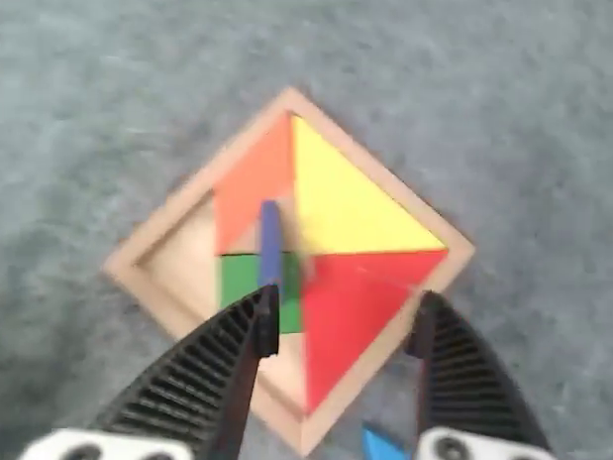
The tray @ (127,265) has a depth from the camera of 20 cm.
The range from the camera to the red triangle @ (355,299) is 20 cm.
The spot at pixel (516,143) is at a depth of 23 cm.
